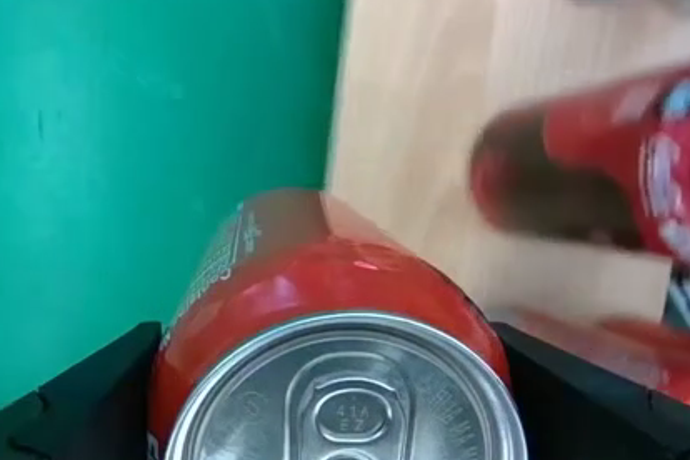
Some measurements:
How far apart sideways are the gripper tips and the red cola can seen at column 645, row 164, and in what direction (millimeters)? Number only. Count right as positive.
+99
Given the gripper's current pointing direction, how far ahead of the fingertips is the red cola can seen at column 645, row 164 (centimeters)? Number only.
6.1
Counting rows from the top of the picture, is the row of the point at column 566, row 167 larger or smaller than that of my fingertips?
smaller
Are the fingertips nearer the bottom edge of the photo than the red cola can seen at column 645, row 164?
yes
